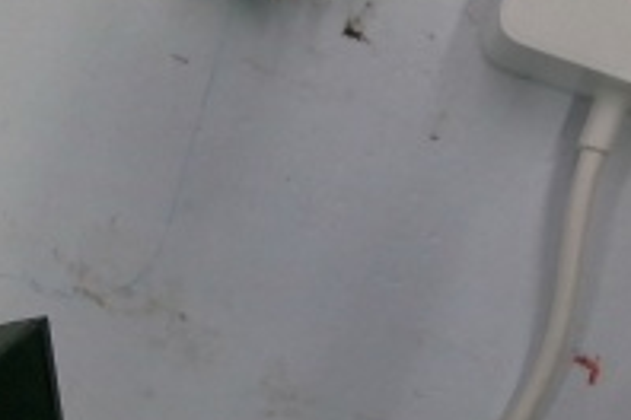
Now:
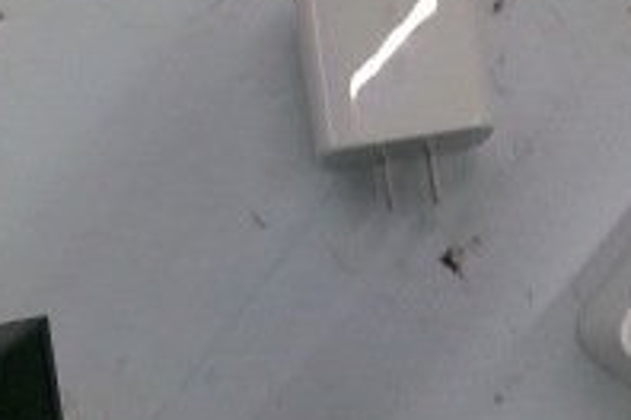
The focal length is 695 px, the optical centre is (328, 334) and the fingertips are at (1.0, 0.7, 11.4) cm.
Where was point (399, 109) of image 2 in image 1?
out of view
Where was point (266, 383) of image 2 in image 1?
[235, 195]
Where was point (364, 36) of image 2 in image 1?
out of view
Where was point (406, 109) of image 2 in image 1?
out of view
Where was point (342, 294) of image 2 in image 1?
[271, 95]
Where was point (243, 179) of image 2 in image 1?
[154, 27]
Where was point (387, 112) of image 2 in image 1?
out of view
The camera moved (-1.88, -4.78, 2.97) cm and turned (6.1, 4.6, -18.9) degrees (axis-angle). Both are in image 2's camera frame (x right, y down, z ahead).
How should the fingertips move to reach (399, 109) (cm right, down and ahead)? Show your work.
Same point in image 1: out of view, so can't triangulate
Estimated depth ≈ 17.5 cm
Right of the camera = (x − centre x) × depth ÷ focal length = (399 − 328) × 17.5 ÷ 695 = 1.8 cm
Down from the camera = (y − centre y) × depth ÷ focal length = (109 − 334) × 17.5 ÷ 695 = -5.7 cm
Offset = (right, down, depth) − fingertips = (1.8, -5.7, 17.5) − (1.0, 0.7, 11.4) = (0.8, -6.4, 6.1) cm
Between the fingers? no
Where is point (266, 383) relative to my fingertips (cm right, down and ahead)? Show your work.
Same point in image 1: (235, 195)
Lens distortion: small
Without the rotation = (235, 195) rotated by (-6.1, -4.6, 18.9) degrees = (219, 237)
Parallax in y = 237 − 383 = -146 px
Pixels from centre = 237 − 334 = -97 px
Depth = (focal length × move down − pixels from centre × move ahead) ÷ parallax = (695 × (-4.78) − (-97) × 2.97) ÷ (-146) = (-3322.1 − (-288.09)) ÷ (-146) = -3034.01 ÷ (-146) = 20.8 cm
Right of the camera = (x − centre x) × depth ÷ focal length = (266 − 328) × 20.8 ÷ 695 = -1.9 cm
Down from the camera = (y − centre y) × depth ÷ focal length = (383 − 334) × 20.8 ÷ 695 = 1.5 cm
Offset = (right, down, depth) − fingertips = (-1.9, 1.5, 20.8) − (1.0, 0.7, 11.4) = (-2.9, 0.8, 9.4) cm
Between the fingers? no
